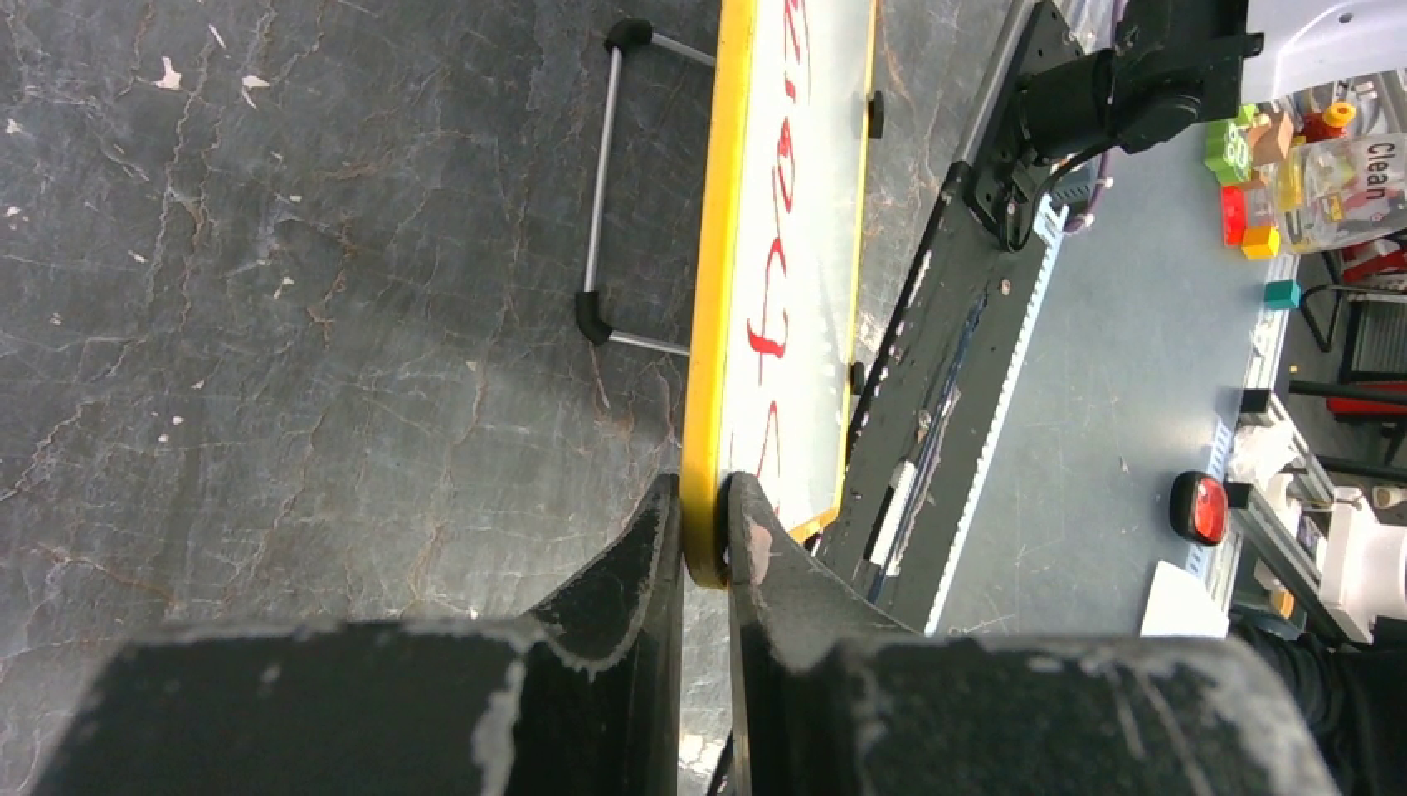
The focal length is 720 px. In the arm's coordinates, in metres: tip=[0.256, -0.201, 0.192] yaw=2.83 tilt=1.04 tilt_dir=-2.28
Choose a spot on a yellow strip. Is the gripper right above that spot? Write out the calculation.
Yellow strip: at (725, 174)
Going straight down, the gripper lands at: (473, 459)
Error right in the image ≈ -0.008 m (measured parallel to the ground, though from here the point appears right of the landing spot)
Error up in the image ≈ 0.060 m
Image right, in the arm's axes = (cos(yaw), sin(yaw)) = (cos(2.83), sin(2.83)) = (-0.952, 0.307)
Image up, in the arm's axes = (-sin(yaw), cos(yaw)) = (-0.307, -0.952)
Move = error right · image right + error up · image up = -0.008 · (-0.952, 0.307) + 0.060 · (-0.307, -0.952) = (-0.011, -0.060) m
Goal = tip + move = (0.256, -0.201) + (-0.011, -0.060) = (0.245, -0.261) m
Length of the move = √((-0.011)² + (-0.060)²) = 0.061 m
Lined up (within 0.02 m)? 0.061 ≥ 0.02, so no
